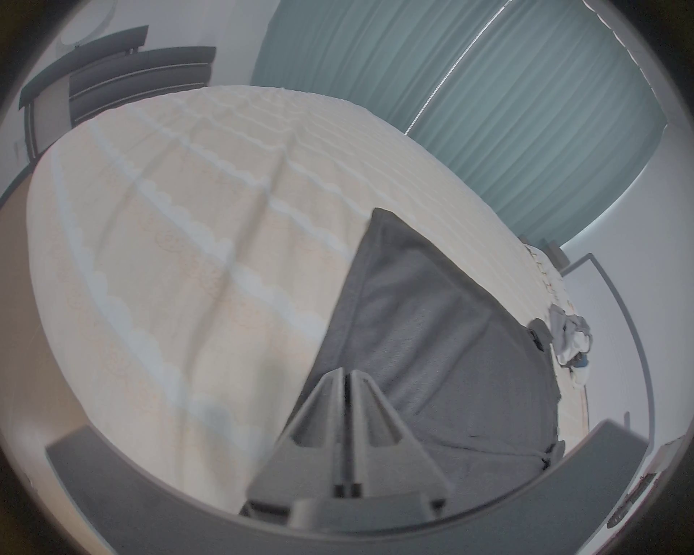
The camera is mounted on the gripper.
- Compare the depth of the spot at pixel (385, 214) and the spot at pixel (332, 123); which is closer to the camera?
- the spot at pixel (385, 214)
- Tell me the distance from the viewpoint to the spot at pixel (285, 382). [meters]
- around 0.096 m
- Please tell me the depth of the spot at pixel (198, 368) as seen from the camera. [meters]
- around 0.077 m
- Tell me if the spot at pixel (290, 324) is beyond 0.18 m from the camera. Write 1 for yes and 0 for no.
- 0
- Tell me the distance between the camera and the spot at pixel (435, 115). [meters]
- around 1.014 m
- what depth is the spot at pixel (372, 394) at
[meters]
- around 0.068 m
- How distant is the spot at pixel (372, 394) from the spot at pixel (290, 324), in meters?
- around 0.067 m
